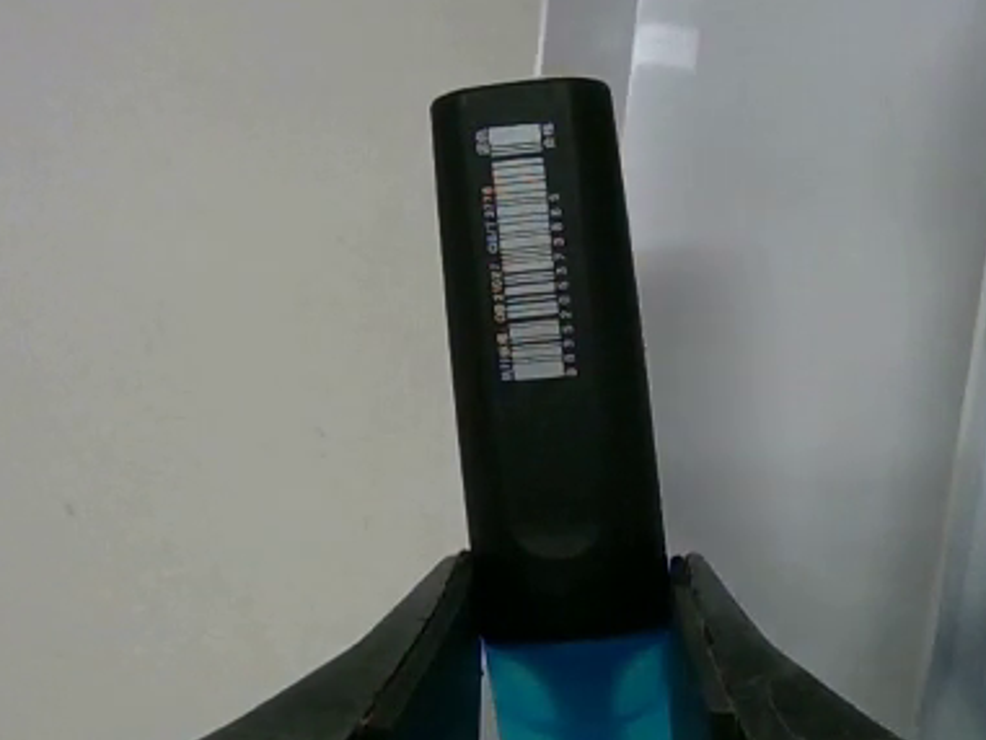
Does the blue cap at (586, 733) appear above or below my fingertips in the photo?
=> Below.
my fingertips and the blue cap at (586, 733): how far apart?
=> Approximately 2.2 cm.
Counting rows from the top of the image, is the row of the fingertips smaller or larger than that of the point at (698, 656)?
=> Smaller.
